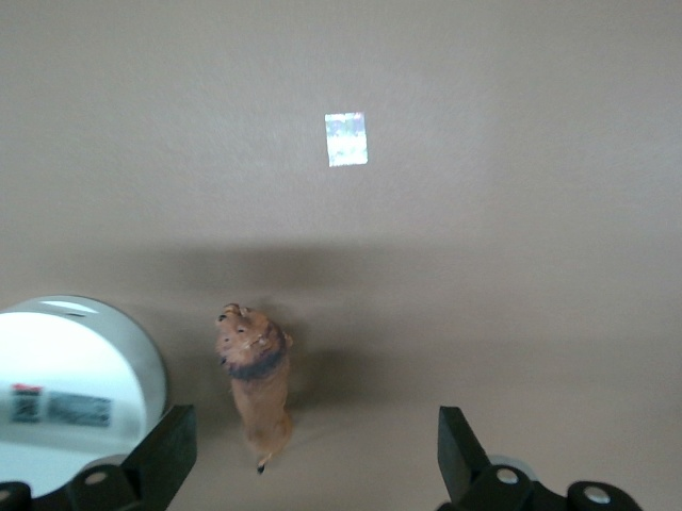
In camera coordinates, the lion located at 256,389 has a depth of 20.7 cm.
In camera coordinates, the spot at pixel 475,309 has a depth of 27.6 cm.
In camera coordinates, the spot at pixel 168,133 has a depth of 23.9 cm.
In camera coordinates, the spot at pixel 258,274 has a depth of 25.7 cm.
In camera coordinates, the spot at pixel 159,70 has a depth of 23.3 cm.
